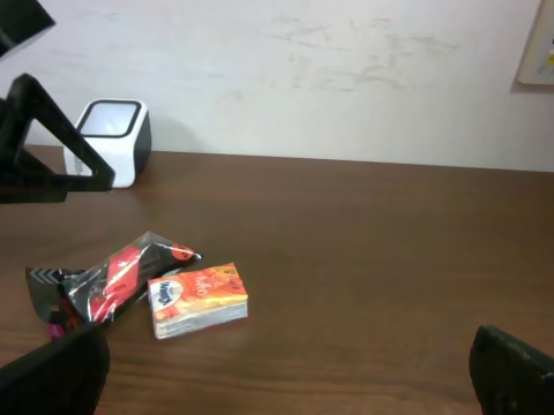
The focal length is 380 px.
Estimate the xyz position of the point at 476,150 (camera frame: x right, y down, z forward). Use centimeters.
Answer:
(33.8, -9.7, 62.3)

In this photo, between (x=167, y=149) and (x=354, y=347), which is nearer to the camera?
(x=354, y=347)

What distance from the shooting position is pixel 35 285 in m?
0.296

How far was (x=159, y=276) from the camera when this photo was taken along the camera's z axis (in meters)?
0.331

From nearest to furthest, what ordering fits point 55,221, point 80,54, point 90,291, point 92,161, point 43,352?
point 43,352, point 92,161, point 90,291, point 55,221, point 80,54

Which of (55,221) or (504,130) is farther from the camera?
(504,130)

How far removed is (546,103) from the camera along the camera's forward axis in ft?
1.897

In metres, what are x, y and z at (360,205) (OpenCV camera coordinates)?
(0.112, -0.002, 0.500)

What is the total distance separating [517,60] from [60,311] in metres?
0.662

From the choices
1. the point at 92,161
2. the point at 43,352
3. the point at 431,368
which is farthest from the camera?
the point at 431,368

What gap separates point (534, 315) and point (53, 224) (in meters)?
0.509

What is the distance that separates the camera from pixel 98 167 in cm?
25.0

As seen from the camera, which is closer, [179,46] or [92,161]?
[92,161]

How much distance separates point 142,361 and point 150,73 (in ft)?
1.467

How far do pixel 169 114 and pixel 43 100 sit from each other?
407 mm

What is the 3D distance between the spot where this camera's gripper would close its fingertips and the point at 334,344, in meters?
0.223

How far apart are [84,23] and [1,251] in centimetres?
35.0

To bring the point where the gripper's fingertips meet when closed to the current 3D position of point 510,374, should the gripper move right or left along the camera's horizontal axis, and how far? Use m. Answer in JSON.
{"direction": "right", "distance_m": 0.047}

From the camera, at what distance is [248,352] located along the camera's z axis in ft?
0.955

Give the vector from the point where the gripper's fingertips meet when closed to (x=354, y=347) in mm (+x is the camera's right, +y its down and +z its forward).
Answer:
(60, 77, 202)

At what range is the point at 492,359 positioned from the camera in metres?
0.084

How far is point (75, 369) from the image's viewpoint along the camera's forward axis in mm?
82

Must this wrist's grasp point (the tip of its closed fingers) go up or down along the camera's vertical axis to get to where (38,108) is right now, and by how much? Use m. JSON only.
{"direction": "up", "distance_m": 0.090}

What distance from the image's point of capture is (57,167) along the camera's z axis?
0.563 meters

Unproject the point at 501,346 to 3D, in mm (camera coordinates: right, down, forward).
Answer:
(50, 31, 81)

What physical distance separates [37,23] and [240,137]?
39.8cm

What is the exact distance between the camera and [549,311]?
0.338m
